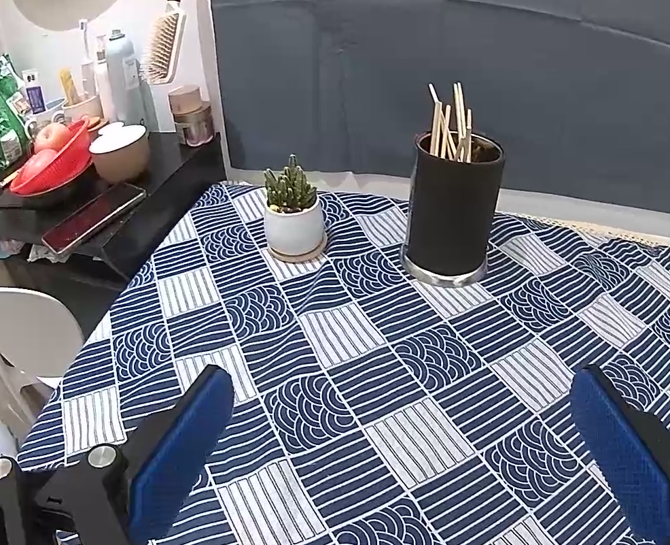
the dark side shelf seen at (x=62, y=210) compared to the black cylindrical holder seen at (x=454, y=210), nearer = The black cylindrical holder
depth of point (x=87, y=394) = 38.9 cm
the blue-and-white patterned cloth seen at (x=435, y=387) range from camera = 39.3 cm
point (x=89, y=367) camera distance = 41.8 cm
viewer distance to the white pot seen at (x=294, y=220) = 50.7 cm
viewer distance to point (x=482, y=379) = 39.5 cm
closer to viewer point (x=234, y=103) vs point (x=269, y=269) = Point (x=269, y=269)
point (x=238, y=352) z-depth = 43.8 cm
